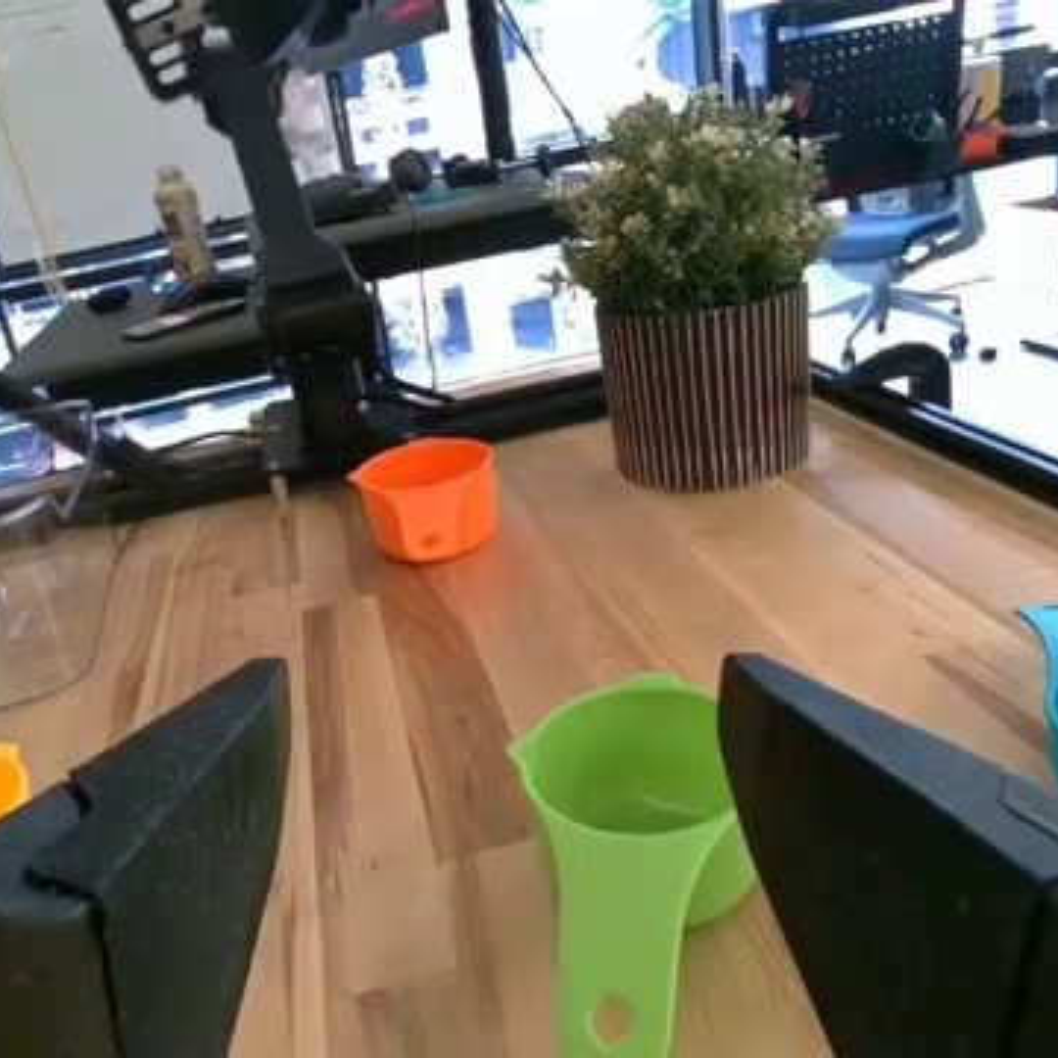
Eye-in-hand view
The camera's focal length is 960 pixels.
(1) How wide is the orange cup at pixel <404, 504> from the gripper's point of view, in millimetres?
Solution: Approx. 79 millimetres.
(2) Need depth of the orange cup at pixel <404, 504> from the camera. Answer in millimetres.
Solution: Approx. 571 millimetres.
